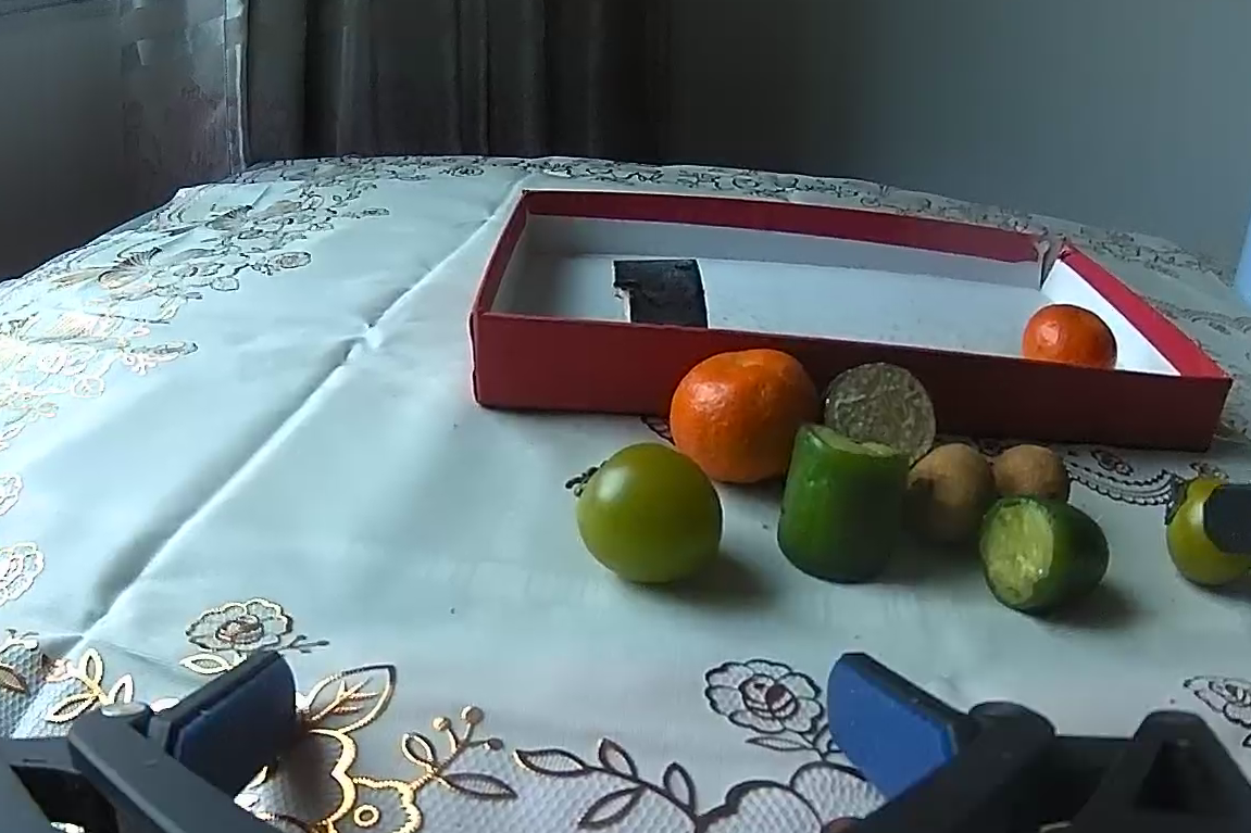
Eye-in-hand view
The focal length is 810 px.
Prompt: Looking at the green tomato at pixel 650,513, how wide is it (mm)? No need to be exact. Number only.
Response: 34

